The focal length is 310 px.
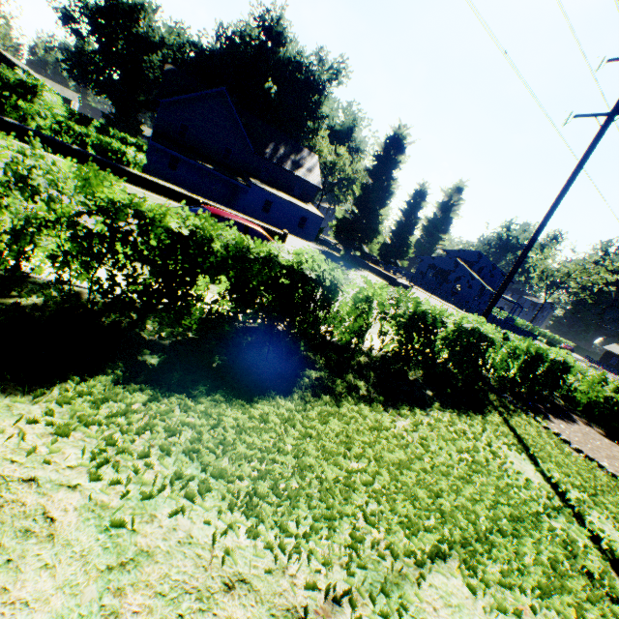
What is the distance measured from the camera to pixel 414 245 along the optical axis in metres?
75.3

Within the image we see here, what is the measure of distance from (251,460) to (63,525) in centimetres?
150

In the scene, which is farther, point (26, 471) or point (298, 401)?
point (298, 401)

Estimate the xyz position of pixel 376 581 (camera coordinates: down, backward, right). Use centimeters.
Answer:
(226, -257, 56)

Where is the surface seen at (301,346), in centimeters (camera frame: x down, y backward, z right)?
(77, -641, -17)

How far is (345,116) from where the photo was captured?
3012 inches

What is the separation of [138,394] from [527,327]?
9390cm

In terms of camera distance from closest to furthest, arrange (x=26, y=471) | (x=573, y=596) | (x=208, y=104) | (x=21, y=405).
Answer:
1. (x=26, y=471)
2. (x=21, y=405)
3. (x=573, y=596)
4. (x=208, y=104)

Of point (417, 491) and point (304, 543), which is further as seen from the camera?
point (417, 491)

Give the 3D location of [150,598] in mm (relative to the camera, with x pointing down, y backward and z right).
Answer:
(1753, -1879, -966)

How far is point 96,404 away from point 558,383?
1565cm

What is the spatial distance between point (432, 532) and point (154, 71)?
254 ft

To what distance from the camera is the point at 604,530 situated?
4926 millimetres

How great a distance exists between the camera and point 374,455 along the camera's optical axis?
4.12 m

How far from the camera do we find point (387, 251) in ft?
176

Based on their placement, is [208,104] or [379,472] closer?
[379,472]

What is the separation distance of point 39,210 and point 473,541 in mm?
6717

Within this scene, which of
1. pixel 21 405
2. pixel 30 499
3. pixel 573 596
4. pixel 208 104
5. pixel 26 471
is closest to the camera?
pixel 30 499

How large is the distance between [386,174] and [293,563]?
37.9m

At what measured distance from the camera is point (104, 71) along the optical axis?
6178 centimetres

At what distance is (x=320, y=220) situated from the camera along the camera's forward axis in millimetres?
39656

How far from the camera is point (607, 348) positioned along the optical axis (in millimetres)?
75875

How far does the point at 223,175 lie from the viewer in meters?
32.6
